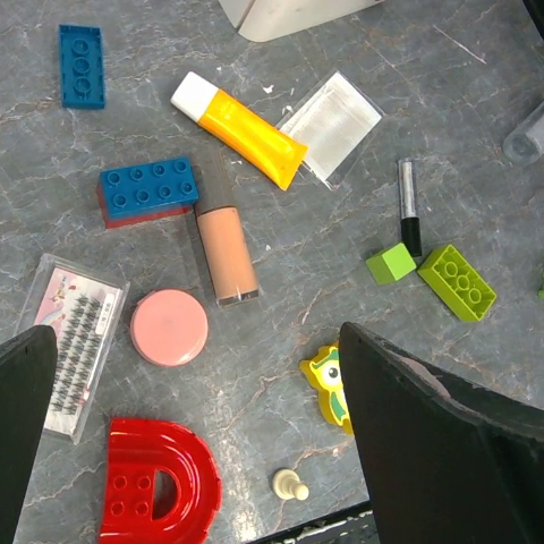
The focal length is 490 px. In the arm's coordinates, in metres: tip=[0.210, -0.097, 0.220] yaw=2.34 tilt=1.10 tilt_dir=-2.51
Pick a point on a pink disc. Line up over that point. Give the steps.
Pink disc: at (168, 322)
Spot straight below the gripper: (121, 357)
Error right in the picture ≈ 0.031 m
Error up in the picture ≈ 0.025 m
Picture right, in the arm's axes = (cos(yaw), sin(yaw)) = (cos(2.34), sin(2.34)) = (-0.696, 0.718)
Picture up, in the arm's axes = (-sin(yaw), cos(yaw)) = (-0.718, -0.696)
Move = error right * picture right + error up * picture up = 0.031 * (-0.696, 0.718) + 0.025 * (-0.718, -0.696) = (-0.040, 0.005) m
Target = tip + move = (0.210, -0.097) + (-0.040, 0.005) = (0.170, -0.092) m
Length of the move = sqrt((-0.040)^2 + 0.005^2) = 0.040 m
Lined up already (within 0.02 m)? 0.040 >= 0.02, so no
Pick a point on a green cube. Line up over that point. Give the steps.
Green cube: at (392, 263)
Spot straight below the gripper: (121, 357)
Error right in the picture ≈ 0.215 m
Error up in the picture ≈ 0.076 m
Picture right, in the arm's axes = (cos(yaw), sin(yaw)) = (cos(2.34), sin(2.34)) = (-0.696, 0.718)
Picture up, in the arm's axes = (-sin(yaw), cos(yaw)) = (-0.718, -0.696)
Move = error right * picture right + error up * picture up = 0.215 * (-0.696, 0.718) + 0.076 * (-0.718, -0.696) = (-0.204, 0.101) m
Target = tip + move = (0.210, -0.097) + (-0.204, 0.101) = (0.006, 0.004) m
Length of the move = sqrt((-0.204)^2 + 0.101^2) = 0.228 m
Lined up already (within 0.02 m)? 0.228 >= 0.02, so no
